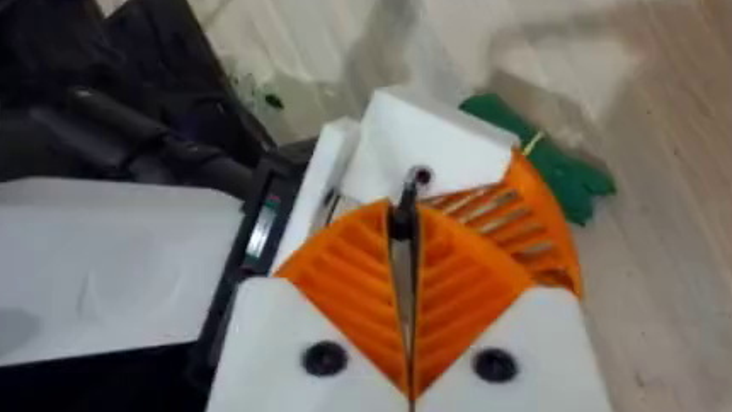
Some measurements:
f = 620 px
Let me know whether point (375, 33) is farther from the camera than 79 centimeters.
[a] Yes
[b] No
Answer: b
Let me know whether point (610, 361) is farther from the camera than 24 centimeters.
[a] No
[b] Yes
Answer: b
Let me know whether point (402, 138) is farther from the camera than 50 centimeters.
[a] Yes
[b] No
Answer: b
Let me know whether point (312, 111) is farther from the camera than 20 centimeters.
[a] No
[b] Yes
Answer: b
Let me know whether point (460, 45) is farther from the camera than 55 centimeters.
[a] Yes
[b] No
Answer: b
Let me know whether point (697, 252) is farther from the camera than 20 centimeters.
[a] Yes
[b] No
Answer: a
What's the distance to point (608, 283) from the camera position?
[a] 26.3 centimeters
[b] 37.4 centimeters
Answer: b
